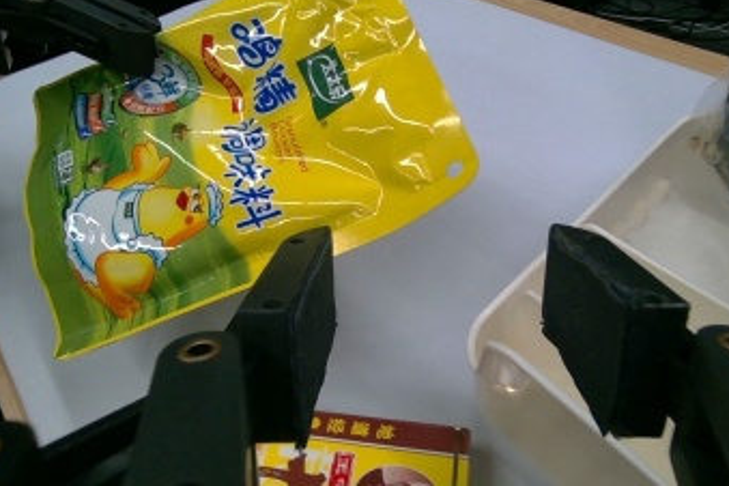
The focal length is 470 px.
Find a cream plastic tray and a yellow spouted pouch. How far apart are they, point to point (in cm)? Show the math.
Cream plastic tray: pixel (669, 213), depth: about 28.6 cm
Yellow spouted pouch: pixel (287, 132), depth: about 21.0 cm
Offset in the image plane: about 21.9 cm
Depth offset = 28.6 - 21.0 = 7.6 cm
Distance = sqrt(offset in the image plane^2 + depth offset^2) = sqrt(21.9^2 + 7.6^2) = 23.2 cm
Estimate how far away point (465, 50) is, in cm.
43.8
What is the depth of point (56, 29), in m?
0.208
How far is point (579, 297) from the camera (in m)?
0.083
